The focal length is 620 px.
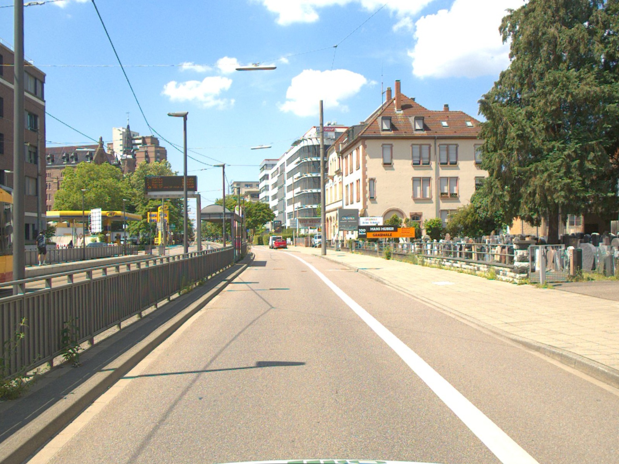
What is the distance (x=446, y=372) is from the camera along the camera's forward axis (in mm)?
7096

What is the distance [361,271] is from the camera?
27.7m

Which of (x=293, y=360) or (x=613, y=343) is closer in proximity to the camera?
(x=293, y=360)

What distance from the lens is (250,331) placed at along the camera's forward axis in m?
10.0

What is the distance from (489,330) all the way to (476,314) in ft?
5.82

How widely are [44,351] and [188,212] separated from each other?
11.0 m

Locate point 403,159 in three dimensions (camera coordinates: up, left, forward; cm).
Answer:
(728, -992, 6593)

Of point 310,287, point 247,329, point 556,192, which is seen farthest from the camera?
point 556,192

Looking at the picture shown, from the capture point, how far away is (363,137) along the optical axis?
65.1m

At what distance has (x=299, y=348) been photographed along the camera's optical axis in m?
8.33

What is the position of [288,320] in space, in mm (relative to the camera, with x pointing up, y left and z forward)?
(-1529, 372, 11339)

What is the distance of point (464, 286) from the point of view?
18.0 meters

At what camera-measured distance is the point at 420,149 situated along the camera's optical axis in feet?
217

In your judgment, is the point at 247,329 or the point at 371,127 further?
the point at 371,127

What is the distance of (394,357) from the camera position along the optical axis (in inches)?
311

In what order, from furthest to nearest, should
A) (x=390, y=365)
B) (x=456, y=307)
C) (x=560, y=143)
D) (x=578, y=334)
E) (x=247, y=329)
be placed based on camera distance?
(x=560, y=143)
(x=456, y=307)
(x=247, y=329)
(x=578, y=334)
(x=390, y=365)

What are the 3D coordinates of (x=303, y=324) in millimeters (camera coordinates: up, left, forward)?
(-1527, 101, 10858)

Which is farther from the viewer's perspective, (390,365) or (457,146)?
(457,146)

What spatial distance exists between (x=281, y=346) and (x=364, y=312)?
4234 mm

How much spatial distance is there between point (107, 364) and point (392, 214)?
4764 centimetres

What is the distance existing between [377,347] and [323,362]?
1.24m

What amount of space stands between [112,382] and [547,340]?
5.92m

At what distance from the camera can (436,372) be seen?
6.95 m
